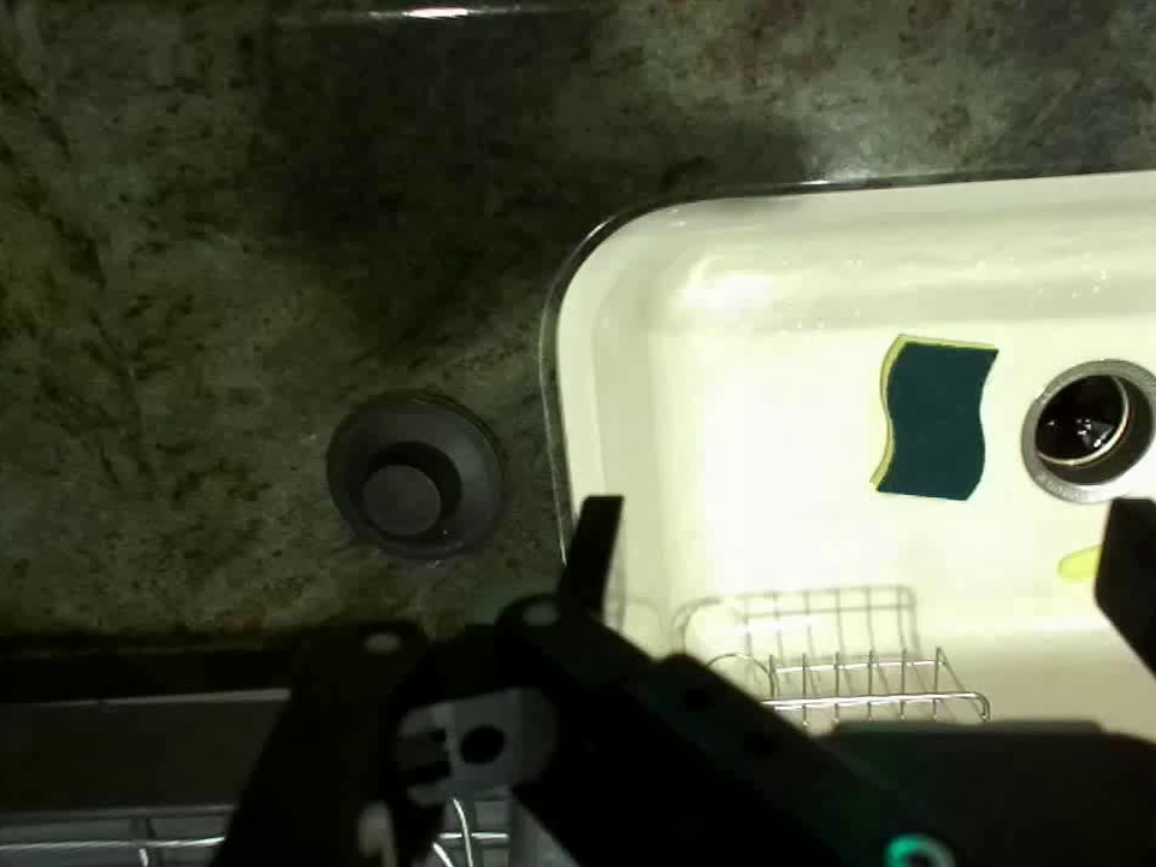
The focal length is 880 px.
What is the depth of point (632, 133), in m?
0.375
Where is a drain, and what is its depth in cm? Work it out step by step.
Location: (1101, 413)
Edges: (1098, 361), (1098, 501)
Apparent size = 501 - 361 = 140 px
True size ≈ 10.9 cm
Depth = focal length · true size / apparent size = 880 · 10.9 / 140 = 68.5 cm
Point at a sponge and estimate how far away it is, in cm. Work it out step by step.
Location: (935, 369)
Edges: (924, 495), (941, 340)
Apparent size = √((941 - 924)² + (495 - 340)²) = 156 px
True size ≈ 12.0 cm
Depth = focal length · true size / apparent size = 880 · 12.0 / 156 = 67.7 cm
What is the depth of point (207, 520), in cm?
43.9
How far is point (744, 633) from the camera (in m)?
0.702
